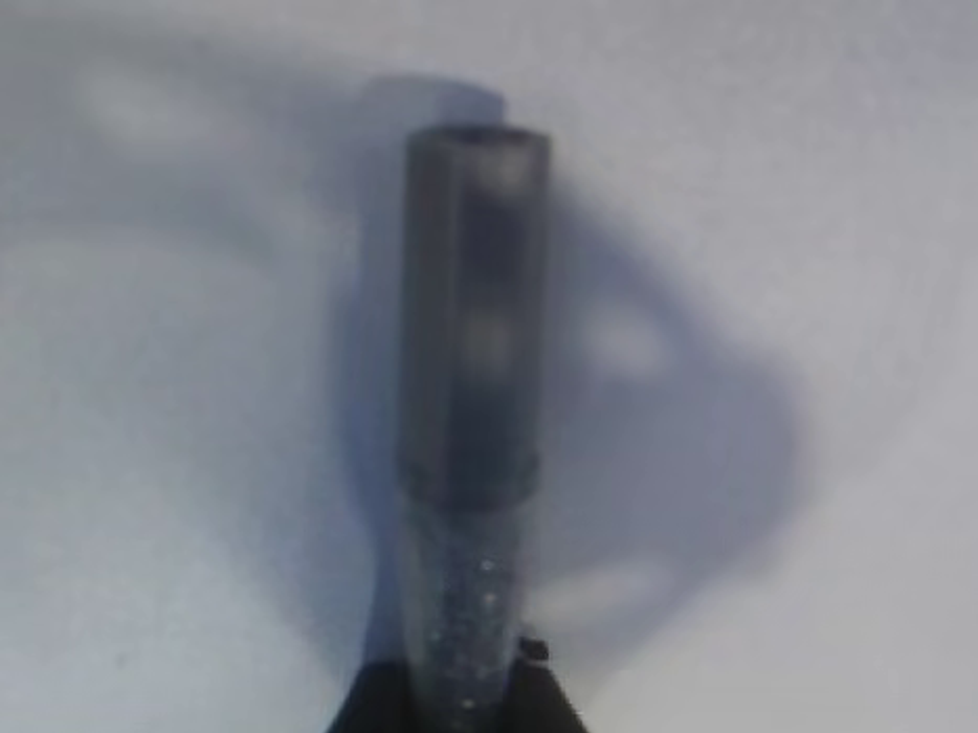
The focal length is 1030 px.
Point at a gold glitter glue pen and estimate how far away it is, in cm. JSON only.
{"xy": [474, 241], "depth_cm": 9.2}
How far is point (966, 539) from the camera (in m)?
0.114
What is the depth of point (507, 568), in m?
0.106
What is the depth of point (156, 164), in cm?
8.9
